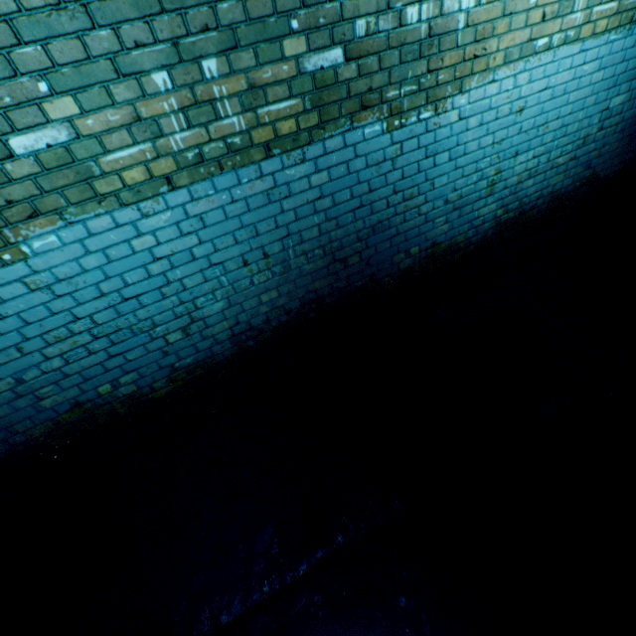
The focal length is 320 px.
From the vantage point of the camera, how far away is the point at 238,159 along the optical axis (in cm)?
201

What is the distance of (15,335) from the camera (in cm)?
200

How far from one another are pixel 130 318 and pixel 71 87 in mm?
1329

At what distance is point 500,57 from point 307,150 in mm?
1658

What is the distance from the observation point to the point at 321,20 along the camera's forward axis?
179 cm

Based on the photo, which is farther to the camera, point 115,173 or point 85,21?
point 115,173

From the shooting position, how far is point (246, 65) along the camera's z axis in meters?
1.76

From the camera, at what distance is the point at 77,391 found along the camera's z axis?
2.36m

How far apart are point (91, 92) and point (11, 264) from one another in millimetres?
1051

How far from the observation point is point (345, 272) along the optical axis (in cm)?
282

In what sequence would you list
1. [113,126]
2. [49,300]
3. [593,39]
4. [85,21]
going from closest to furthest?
[85,21] → [113,126] → [49,300] → [593,39]

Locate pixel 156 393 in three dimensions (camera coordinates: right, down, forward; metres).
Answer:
(-1.35, 0.63, 2.65)

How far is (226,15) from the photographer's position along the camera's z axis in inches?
63.2

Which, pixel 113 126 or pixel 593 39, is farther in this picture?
pixel 593 39

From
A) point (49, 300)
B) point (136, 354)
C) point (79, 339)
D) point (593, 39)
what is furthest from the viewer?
point (593, 39)

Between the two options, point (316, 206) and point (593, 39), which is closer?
point (316, 206)

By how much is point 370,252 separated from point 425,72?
1.32 m

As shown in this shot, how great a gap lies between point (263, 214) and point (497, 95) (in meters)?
2.11

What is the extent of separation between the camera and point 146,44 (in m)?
1.54

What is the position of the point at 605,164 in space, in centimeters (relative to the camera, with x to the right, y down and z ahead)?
(321, -171, 355)

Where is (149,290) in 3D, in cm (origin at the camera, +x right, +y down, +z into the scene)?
(-117, -19, 220)

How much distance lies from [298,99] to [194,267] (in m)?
1.28

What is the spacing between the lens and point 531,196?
331 centimetres
